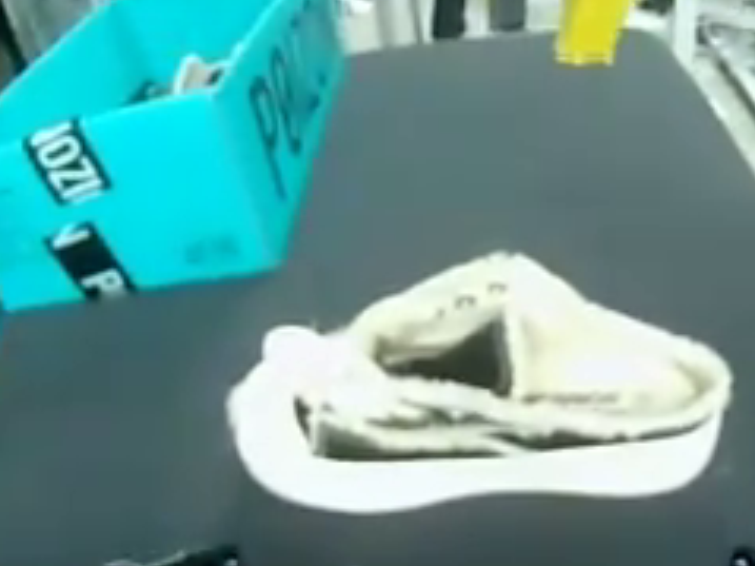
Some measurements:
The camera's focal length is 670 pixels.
> How wide is the sneaker at pixel (585, 422), for grasping purposes?
Looks like 0.118 metres.
> How far is the shoebox at pixel (108, 175) away from the sneaker at pixel (585, 422)?
approx 0.367 metres
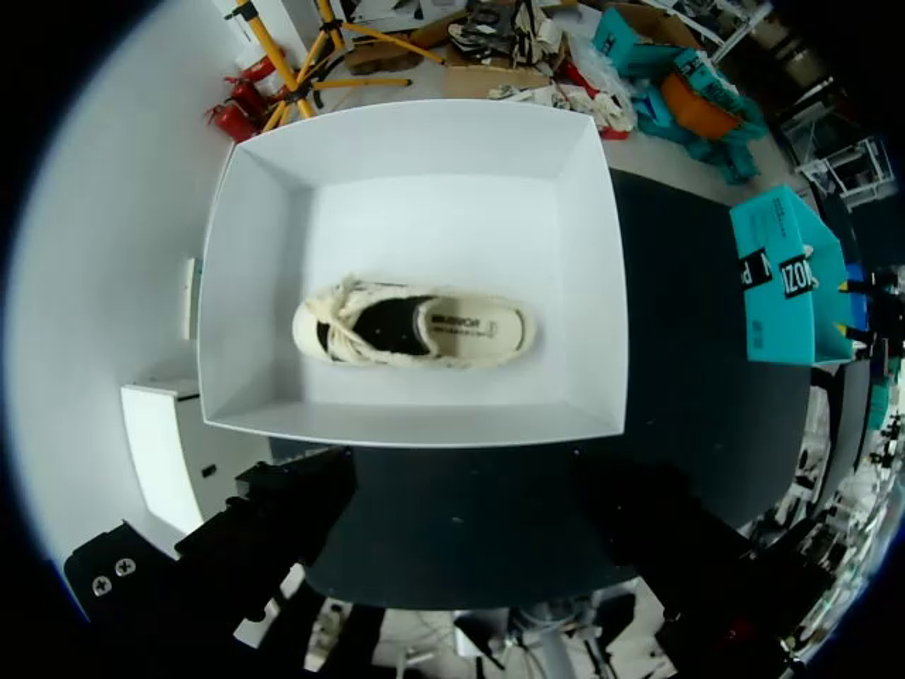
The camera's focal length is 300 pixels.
> How wide is the shoe at pixel (359, 321), for grasping purposes?
Looks like 0.074 metres.
> How far is the shoe at pixel (359, 321) away from the white shoebox at pixel (485, 197)?
approx 0.219 metres
